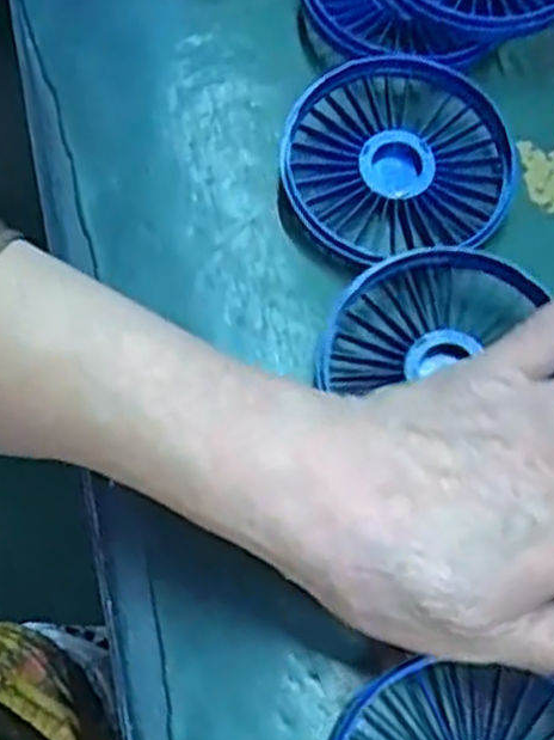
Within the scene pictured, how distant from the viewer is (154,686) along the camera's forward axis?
28.5cm

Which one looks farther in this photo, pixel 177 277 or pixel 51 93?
pixel 51 93

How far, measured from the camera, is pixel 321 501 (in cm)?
24.2

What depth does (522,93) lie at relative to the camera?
1.287 ft

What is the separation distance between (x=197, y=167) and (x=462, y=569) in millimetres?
201

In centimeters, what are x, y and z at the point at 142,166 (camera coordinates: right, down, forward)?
(-5.3, -8.0, 37.1)

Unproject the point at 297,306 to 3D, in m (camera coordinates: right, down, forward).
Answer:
(0.008, -0.023, 0.346)

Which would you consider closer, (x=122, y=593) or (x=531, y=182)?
(x=122, y=593)

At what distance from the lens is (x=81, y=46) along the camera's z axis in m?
0.399

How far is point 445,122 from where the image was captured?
1.226ft

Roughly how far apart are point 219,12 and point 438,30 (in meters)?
0.097

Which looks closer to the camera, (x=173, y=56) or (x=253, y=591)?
(x=253, y=591)

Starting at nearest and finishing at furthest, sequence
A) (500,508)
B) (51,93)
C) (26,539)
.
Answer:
(500,508) → (51,93) → (26,539)

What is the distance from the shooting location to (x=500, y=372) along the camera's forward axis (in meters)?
0.276

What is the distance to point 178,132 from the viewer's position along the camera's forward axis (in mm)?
378

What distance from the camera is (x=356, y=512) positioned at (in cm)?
24.2

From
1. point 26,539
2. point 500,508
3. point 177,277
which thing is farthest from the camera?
point 26,539

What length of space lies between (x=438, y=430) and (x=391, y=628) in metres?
0.056

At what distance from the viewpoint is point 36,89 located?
15.33 inches

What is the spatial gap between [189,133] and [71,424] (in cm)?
16.6

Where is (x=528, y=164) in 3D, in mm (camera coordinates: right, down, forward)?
(101, -82, 379)

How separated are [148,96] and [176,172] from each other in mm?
43

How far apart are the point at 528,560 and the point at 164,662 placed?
0.119 meters
